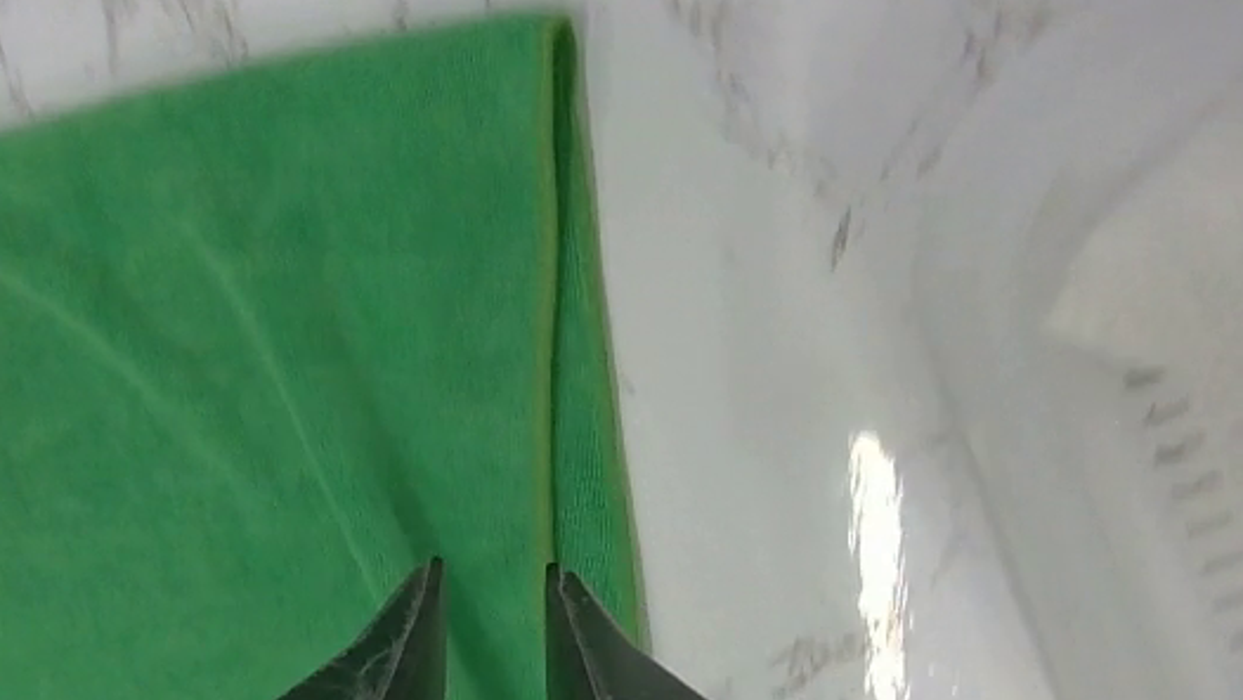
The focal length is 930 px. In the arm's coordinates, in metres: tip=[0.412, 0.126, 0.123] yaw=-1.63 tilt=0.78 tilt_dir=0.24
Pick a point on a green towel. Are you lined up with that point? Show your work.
Green towel: at (147, 374)
Spot straight below the gripper: (605, 487)
Offset right in the image ≈ -0.140 m
Offset up in the image ≈ 0.031 m
Image right, in the arm's axes = (cos(yaw), sin(yaw)) = (cos(-1.63), sin(-1.63)) = (-0.059, -0.998)
Image up, in the arm's axes = (-sin(yaw), cos(yaw)) = (0.998, -0.059)
Move = offset right × image right + offset up × image up = -0.140 × (-0.059, -0.998) + 0.031 × (0.998, -0.059) = (0.039, 0.138) m
Target = tip + move = (0.412, 0.126) + (0.039, 0.138) = (0.451, 0.264) m
Distance to move = √(0.039² + 0.138²) = 0.143 m
Lined up (within 0.02 m)? 0.143 ≥ 0.02, so no
